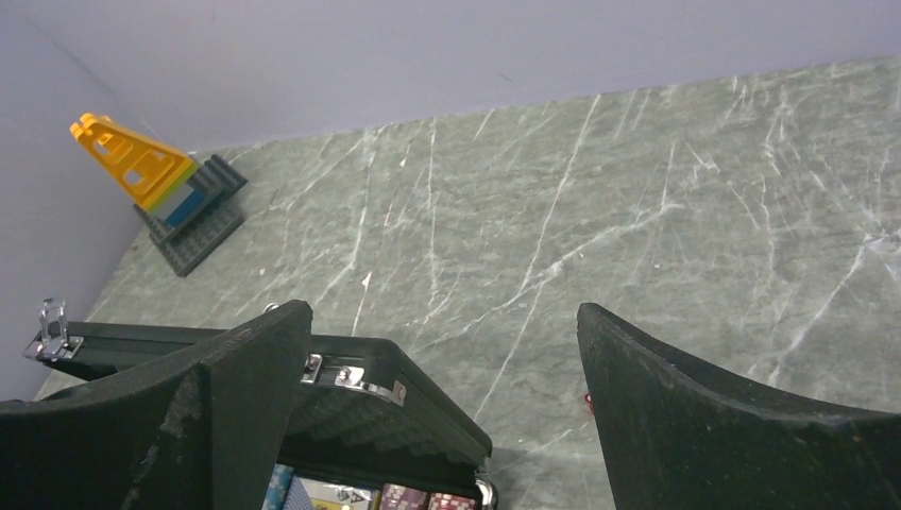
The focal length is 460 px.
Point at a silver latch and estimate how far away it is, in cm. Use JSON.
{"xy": [51, 347], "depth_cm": 30.4}
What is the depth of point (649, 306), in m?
0.45
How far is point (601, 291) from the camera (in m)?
0.47
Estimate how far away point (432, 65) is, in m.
0.64
